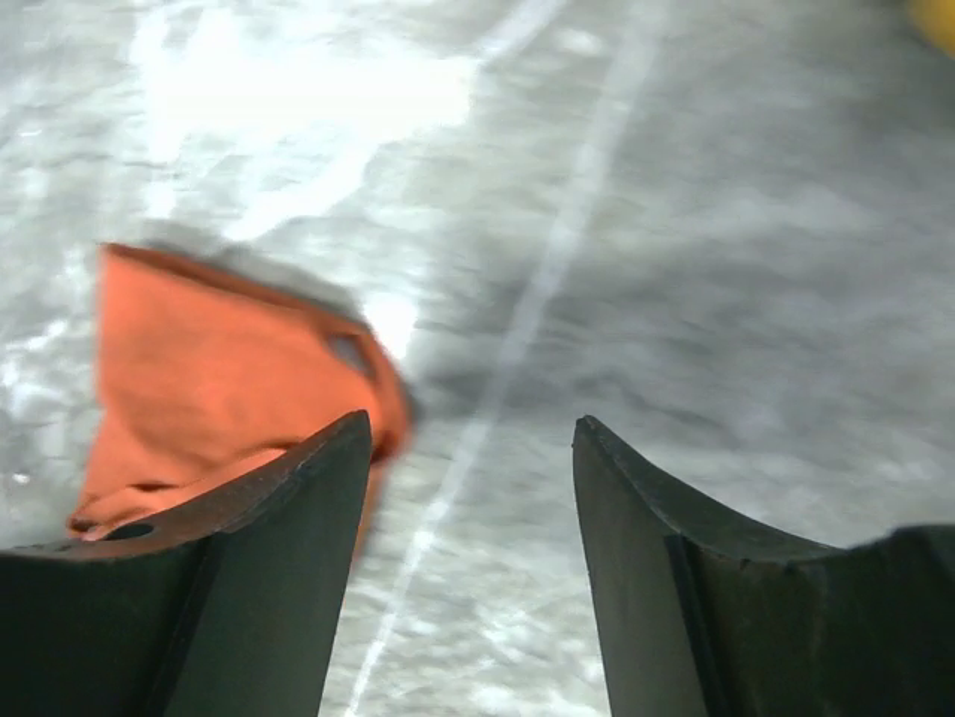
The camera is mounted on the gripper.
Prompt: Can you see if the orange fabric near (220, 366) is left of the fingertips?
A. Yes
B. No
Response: A.

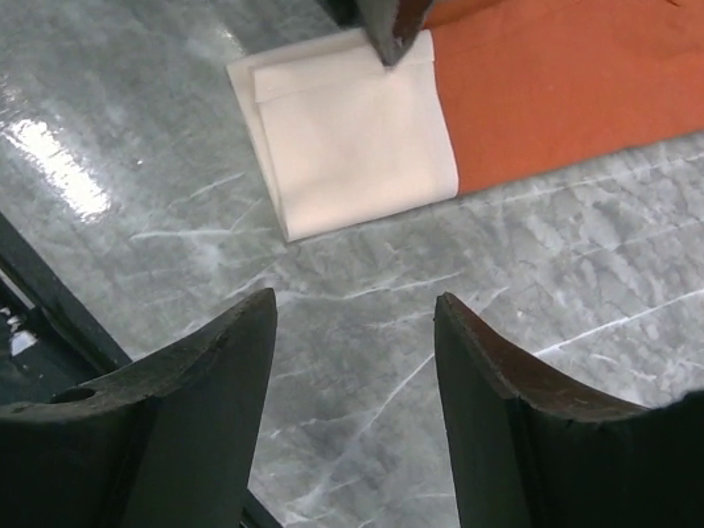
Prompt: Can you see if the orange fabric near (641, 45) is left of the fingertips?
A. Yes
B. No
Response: B.

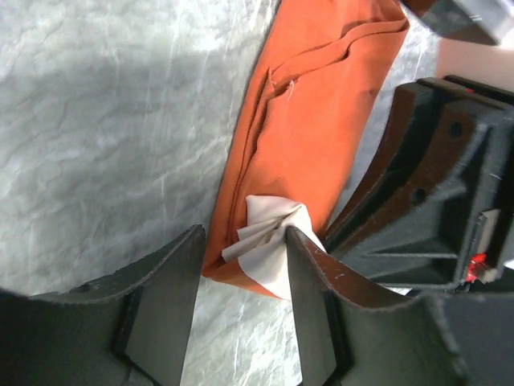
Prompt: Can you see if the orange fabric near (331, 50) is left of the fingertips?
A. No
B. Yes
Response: A.

